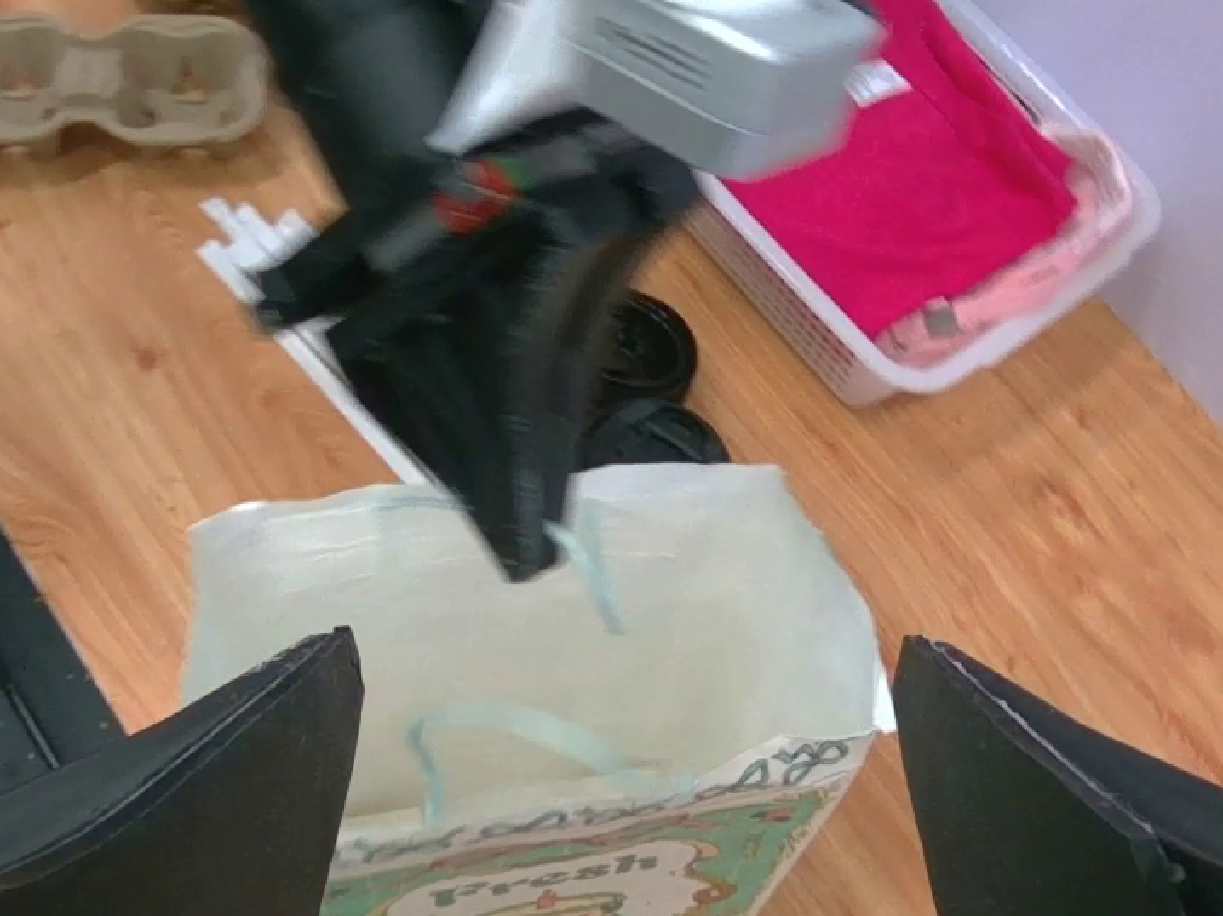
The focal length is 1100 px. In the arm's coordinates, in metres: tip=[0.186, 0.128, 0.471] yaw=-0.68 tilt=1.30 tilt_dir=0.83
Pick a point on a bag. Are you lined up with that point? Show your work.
Bag: pixel (545, 864)
Where the gripper would land if it went straight down: (505, 852)
Gap right in the picture ≈ 0.015 m
Gap up in the picture ≈ -0.001 m
Picture right, in the arm's axes = (cos(yaw), sin(yaw)) = (cos(-0.68), sin(-0.68)) = (0.778, -0.629)
Picture up, in the arm's axes = (-sin(yaw), cos(yaw)) = (0.629, 0.778)
Move = gap right * picture right + gap up * picture up = 0.015 * (0.778, -0.629) + (-0.001) * (0.629, 0.778) = (0.011, -0.010) m
New position = tip + move = (0.186, 0.128) + (0.011, -0.010) = (0.197, 0.118) m
Distance to move = sqrt(0.011^2 + (-0.010)^2) = 0.015 m
Lined up (within 0.02 m)? 0.015 < 0.02, so yes
